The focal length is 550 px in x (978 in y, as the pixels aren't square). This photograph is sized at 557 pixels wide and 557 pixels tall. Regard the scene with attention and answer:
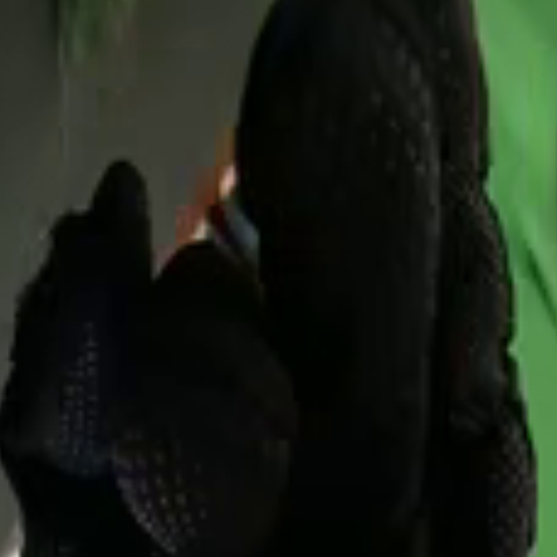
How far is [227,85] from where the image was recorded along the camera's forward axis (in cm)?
31.3

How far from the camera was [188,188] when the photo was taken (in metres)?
0.323

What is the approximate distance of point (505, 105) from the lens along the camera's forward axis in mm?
1318

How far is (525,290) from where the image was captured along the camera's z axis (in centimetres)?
140.5

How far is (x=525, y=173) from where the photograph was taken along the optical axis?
1335mm

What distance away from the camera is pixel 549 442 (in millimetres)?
1444
